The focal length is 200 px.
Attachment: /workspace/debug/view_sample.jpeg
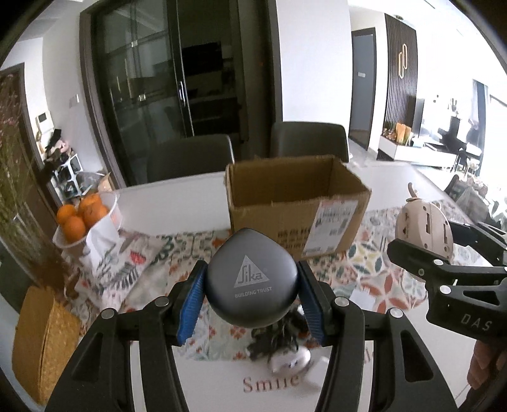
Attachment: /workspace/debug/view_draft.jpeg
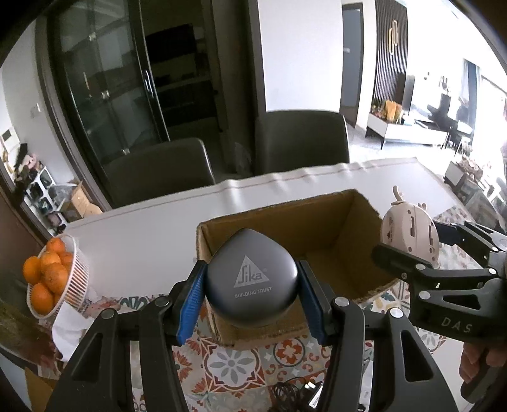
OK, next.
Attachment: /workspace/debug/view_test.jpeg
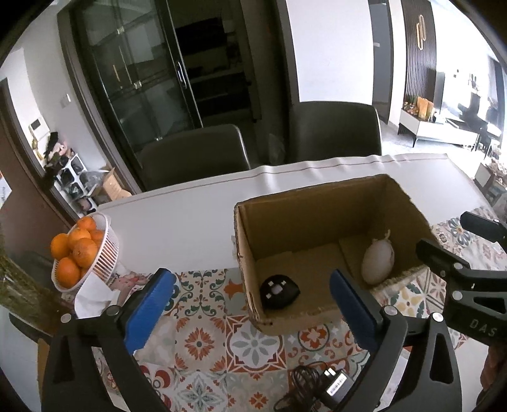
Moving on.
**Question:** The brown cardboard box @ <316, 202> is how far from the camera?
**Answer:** 252 millimetres or so.

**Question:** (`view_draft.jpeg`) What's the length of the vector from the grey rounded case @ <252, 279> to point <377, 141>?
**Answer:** Estimated: 2933 millimetres.

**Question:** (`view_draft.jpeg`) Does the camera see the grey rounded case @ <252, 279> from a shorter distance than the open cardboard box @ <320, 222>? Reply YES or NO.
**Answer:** YES

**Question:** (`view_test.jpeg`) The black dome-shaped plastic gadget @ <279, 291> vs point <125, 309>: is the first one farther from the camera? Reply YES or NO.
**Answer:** YES

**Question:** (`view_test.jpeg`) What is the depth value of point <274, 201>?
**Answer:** I'd say 241 millimetres.

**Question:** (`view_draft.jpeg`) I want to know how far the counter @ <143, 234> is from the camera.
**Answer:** I'd say 438 millimetres.

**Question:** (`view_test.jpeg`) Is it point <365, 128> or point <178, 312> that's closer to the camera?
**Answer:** Going with point <178, 312>.

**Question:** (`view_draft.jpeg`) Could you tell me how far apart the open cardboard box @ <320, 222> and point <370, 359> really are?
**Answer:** Around 258 millimetres, point to point.

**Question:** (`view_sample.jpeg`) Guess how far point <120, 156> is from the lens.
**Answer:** Close to 1461 millimetres.

